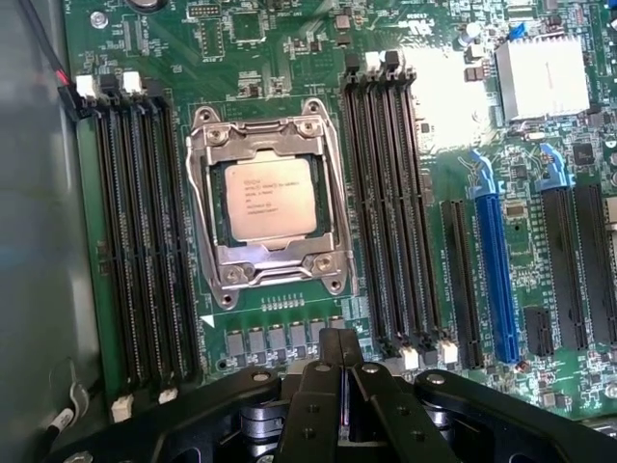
1. Could you check if the green motherboard seen at (280,57) is closer to the camera than 0.09m? Answer yes or no.
no
2. What distance separates the metal-framed socket seen at (207,194) from the camera?
0.187m
3. From where this photo was taken, how far away is the point at (259,134)?
0.191m
4. From the camera, how far is the cpu seen at (270,198)?
0.188m
5. If I'm looking through this camera, how far away is the silver heatsink seen at (539,77)?
0.204m
6. Is the distance from the camera to the point at (213,300) greater than the distance to the point at (15,440)? Answer yes or no.
yes
